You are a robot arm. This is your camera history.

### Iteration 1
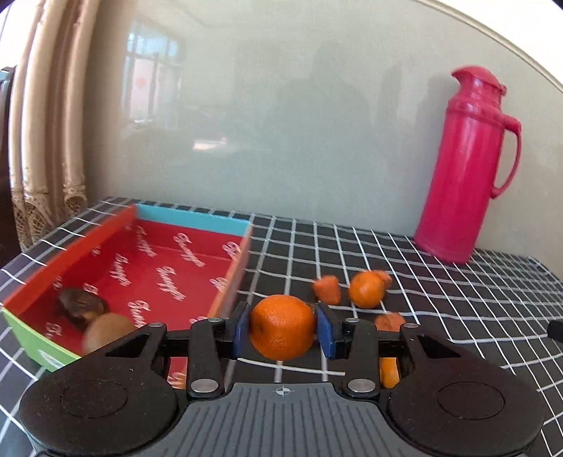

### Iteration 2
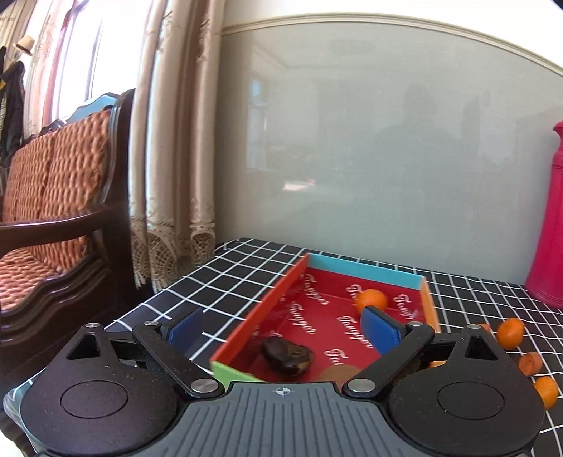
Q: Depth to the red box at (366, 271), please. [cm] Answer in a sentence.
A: The depth of the red box at (366, 271) is 32.9cm.
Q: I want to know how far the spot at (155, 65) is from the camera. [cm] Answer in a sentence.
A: The distance from the camera to the spot at (155, 65) comes out to 44.4cm.
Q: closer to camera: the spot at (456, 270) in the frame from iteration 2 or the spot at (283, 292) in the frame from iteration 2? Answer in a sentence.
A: Checking the spot at (456, 270) in the frame from iteration 2 against the spot at (283, 292) in the frame from iteration 2, the one with less depth is the spot at (283, 292) in the frame from iteration 2.
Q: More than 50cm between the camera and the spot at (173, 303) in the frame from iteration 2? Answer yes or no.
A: No
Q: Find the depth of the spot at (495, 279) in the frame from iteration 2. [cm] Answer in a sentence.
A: Judging by eye, the spot at (495, 279) in the frame from iteration 2 is 43.9cm from the camera.
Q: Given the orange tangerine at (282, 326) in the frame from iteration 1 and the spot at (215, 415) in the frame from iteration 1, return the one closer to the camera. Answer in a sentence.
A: Comparing how far the orange tangerine at (282, 326) in the frame from iteration 1 and the spot at (215, 415) in the frame from iteration 1 are from the camera, the nearer is the spot at (215, 415) in the frame from iteration 1.
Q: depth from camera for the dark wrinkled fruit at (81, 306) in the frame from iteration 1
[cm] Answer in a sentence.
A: The dark wrinkled fruit at (81, 306) in the frame from iteration 1 sits 16.8cm from the camera.
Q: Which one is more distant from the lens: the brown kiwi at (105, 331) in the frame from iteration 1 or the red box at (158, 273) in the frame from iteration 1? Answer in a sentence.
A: Of the two, the brown kiwi at (105, 331) in the frame from iteration 1 and the red box at (158, 273) in the frame from iteration 1, the farther is the red box.
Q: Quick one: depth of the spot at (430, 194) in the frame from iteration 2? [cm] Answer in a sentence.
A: The spot at (430, 194) in the frame from iteration 2 sits 47.0cm from the camera.
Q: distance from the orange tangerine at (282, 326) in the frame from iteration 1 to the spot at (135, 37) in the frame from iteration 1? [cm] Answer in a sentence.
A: A string stretched from the orange tangerine at (282, 326) in the frame from iteration 1 to the spot at (135, 37) in the frame from iteration 1 would measure 63.0cm.
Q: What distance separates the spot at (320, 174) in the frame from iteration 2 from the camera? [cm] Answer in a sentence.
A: The estimated depth of the spot at (320, 174) in the frame from iteration 2 from the camera is 54.4cm.
